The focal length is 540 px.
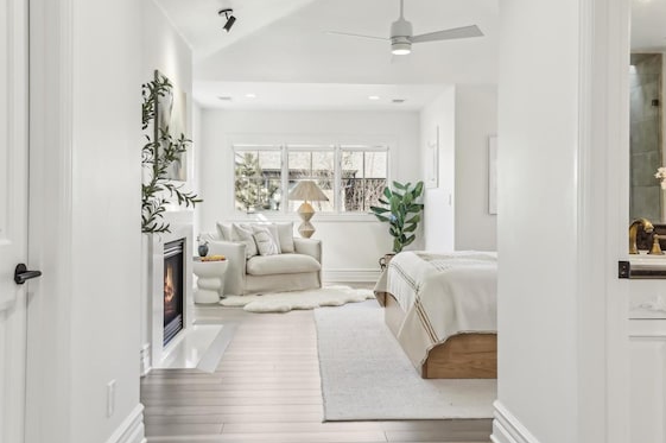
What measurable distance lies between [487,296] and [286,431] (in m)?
1.58

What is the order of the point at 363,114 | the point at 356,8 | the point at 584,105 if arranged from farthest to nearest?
1. the point at 363,114
2. the point at 356,8
3. the point at 584,105

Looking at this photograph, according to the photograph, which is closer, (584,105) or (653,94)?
(584,105)

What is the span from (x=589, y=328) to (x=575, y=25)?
1011mm

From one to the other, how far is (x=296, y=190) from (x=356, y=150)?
1211 millimetres

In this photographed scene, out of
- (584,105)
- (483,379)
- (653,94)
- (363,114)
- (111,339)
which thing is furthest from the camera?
(363,114)

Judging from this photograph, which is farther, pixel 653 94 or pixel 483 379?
pixel 483 379

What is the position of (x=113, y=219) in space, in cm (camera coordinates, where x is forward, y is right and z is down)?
(226, -91, -1)

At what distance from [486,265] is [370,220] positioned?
4.56 meters

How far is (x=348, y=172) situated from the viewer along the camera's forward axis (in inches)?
332

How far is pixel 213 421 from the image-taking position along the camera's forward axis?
9.32 ft

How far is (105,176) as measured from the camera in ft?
7.11

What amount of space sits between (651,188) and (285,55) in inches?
166

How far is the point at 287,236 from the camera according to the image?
732cm

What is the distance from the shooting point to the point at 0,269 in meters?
1.64

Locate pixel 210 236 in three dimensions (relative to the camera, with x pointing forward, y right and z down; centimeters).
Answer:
(689, -155, 19)

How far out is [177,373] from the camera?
12.0 feet

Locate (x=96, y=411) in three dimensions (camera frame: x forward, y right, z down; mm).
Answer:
(2084, -897, 721)

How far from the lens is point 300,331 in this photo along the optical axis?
4.90 metres

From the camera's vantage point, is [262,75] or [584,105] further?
[262,75]

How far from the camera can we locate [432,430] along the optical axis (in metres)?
2.72

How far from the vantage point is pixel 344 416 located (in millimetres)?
2876

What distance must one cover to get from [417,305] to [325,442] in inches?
52.9
